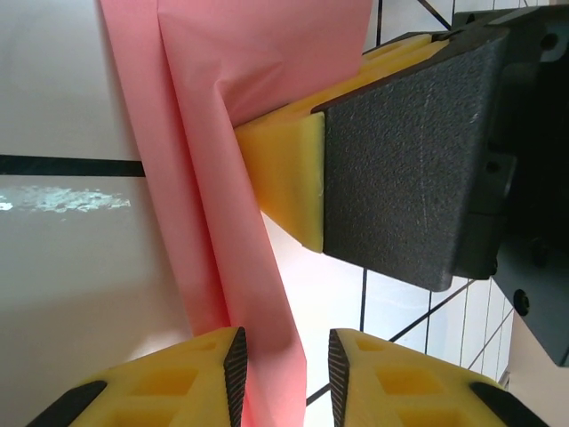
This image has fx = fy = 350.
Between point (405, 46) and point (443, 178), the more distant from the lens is point (405, 46).
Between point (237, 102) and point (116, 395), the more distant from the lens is point (237, 102).
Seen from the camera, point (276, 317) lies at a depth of 10 centimetres.
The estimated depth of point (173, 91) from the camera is 9 centimetres.
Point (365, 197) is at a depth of 8 centimetres.
